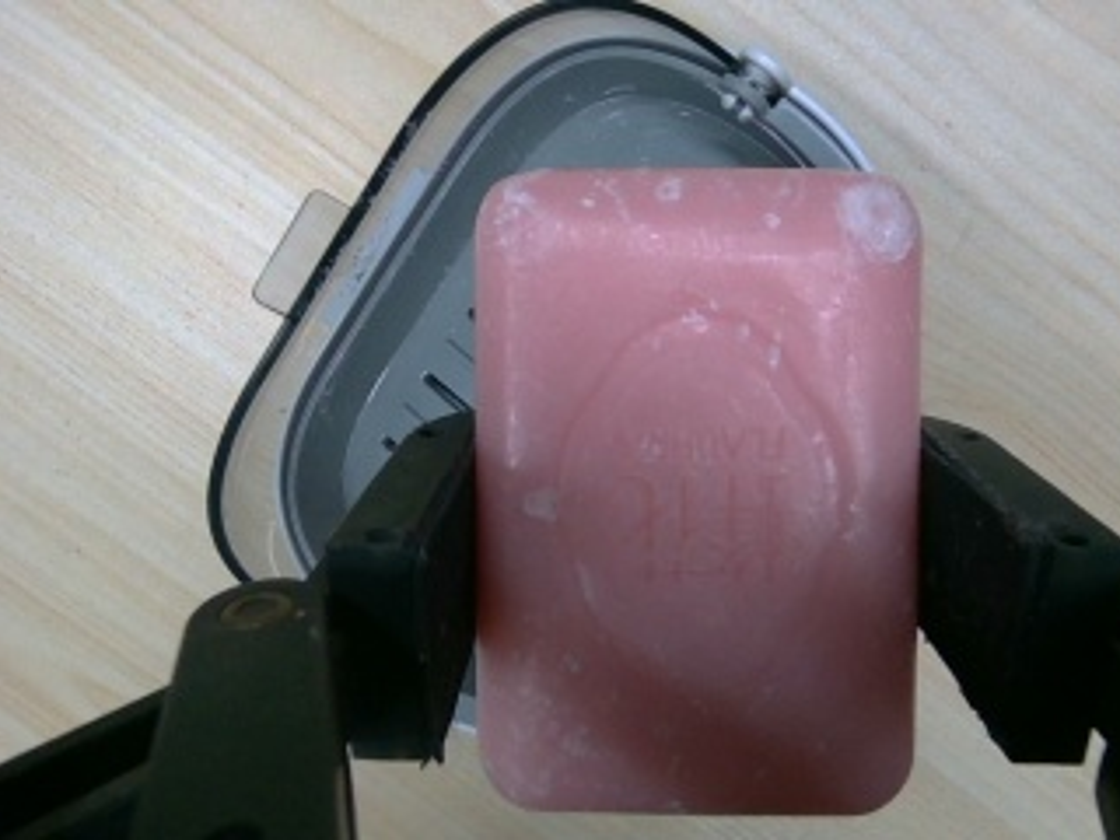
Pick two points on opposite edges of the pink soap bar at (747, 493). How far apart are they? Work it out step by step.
Actual span ≈ 4.7 cm
Edge pixels: (481, 493), (915, 493)
Apparent span = 915 − 481 = 434 px
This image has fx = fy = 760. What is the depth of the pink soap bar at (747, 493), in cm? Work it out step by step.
Depth = focal length × actual span ÷ apparent span = 760 × 4.7 ÷ 434 = 8.2 cm
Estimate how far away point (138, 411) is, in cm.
19.3
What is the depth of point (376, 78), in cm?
17.4
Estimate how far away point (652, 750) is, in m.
0.08
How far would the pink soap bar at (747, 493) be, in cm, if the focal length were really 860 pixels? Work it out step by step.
Depth = focal length × actual span ÷ apparent span = 860 × 4.7 ÷ 434 = 9.3 cm
